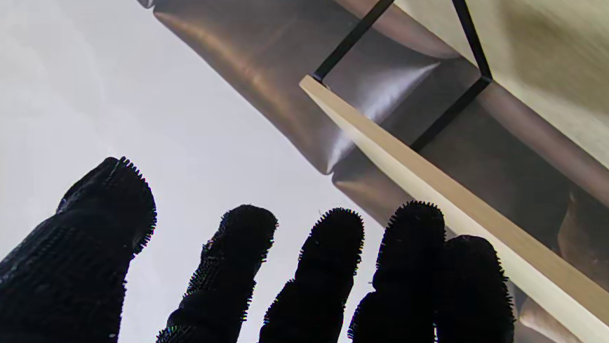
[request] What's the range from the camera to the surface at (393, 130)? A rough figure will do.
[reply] Estimated at 52 cm.
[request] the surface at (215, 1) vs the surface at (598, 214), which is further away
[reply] Probably the surface at (215, 1).
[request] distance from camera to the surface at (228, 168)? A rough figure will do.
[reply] 55 cm from the camera.
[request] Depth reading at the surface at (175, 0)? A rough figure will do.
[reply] It's about 58 cm away.
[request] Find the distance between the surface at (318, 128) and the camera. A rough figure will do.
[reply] Approximately 53 cm.
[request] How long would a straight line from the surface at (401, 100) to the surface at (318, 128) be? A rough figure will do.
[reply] Just about 11 cm.
